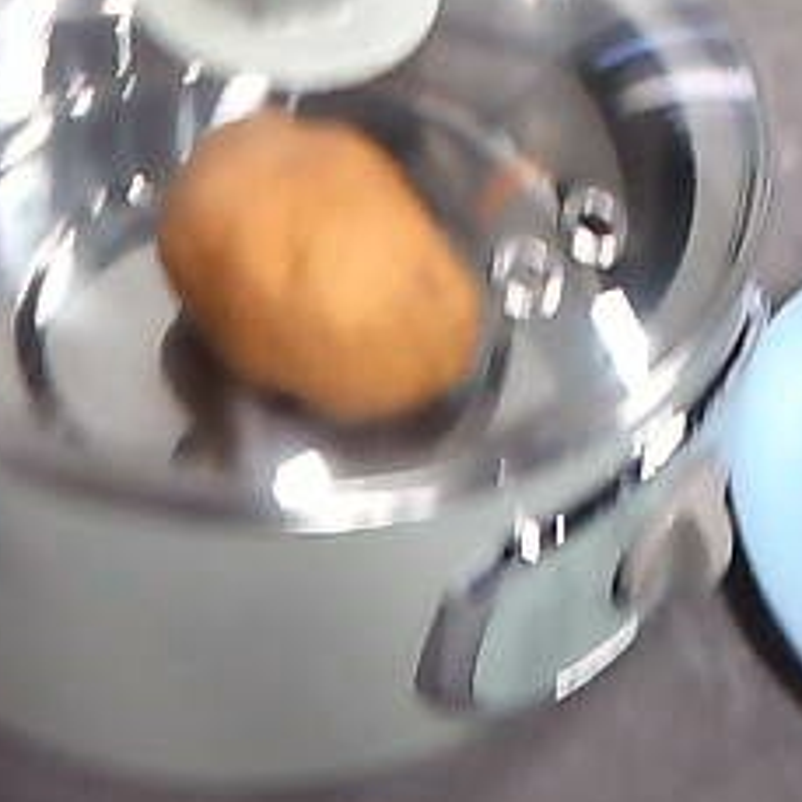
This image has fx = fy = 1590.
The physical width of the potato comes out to 6.4 centimeters.
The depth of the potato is 38.6 centimeters.
